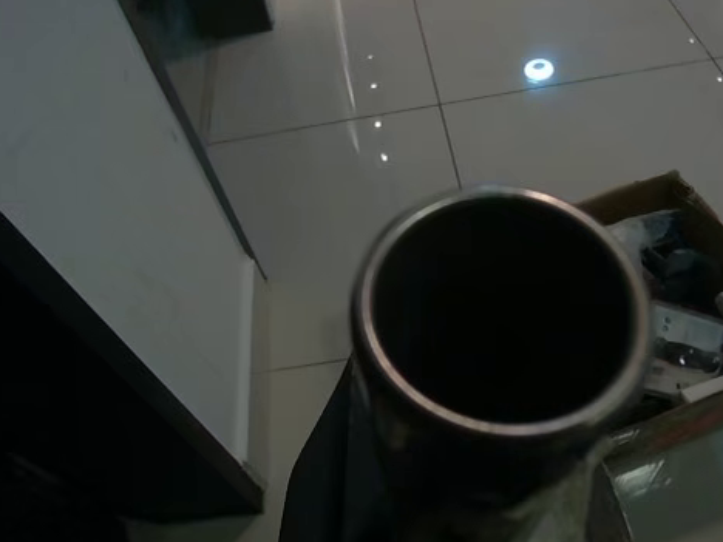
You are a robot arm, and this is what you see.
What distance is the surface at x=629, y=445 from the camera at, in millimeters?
676 millimeters.
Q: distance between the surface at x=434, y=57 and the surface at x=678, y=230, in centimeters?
71.5 centimeters.
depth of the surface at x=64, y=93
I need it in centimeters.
55.7 centimeters.
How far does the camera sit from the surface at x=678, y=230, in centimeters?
82.9 centimeters.
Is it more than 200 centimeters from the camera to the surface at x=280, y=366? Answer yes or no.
No.
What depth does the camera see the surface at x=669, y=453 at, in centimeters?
78.9 centimeters.
